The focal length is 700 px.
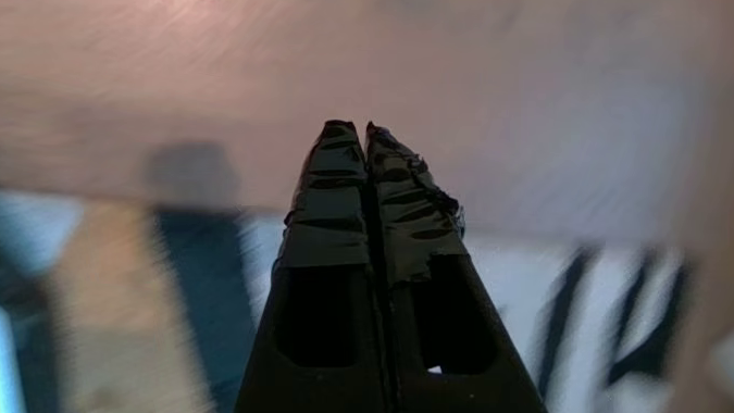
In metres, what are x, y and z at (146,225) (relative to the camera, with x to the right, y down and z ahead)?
(-0.218, 0.019, 0.663)

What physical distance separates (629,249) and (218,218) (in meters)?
0.446

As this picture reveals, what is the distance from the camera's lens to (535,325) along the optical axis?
78.7cm

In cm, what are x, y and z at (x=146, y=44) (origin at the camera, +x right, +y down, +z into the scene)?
(-20.5, -15.0, 61.9)

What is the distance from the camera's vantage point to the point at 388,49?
0.670m

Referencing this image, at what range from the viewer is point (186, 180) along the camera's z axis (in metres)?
0.661

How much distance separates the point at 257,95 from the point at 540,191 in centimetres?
31.1

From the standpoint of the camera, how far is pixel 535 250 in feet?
2.498

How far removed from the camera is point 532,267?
0.766 m

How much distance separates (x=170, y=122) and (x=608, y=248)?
483 millimetres

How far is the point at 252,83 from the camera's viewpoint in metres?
0.650

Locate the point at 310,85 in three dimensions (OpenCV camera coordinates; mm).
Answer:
(-56, -116, 663)

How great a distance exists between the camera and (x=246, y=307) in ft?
2.327

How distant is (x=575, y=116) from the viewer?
731 mm

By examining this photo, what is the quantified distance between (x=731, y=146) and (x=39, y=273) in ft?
2.395

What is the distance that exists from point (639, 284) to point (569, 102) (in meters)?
0.228

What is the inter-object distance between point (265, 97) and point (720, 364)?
2.022 ft

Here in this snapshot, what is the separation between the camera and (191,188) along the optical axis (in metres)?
0.663
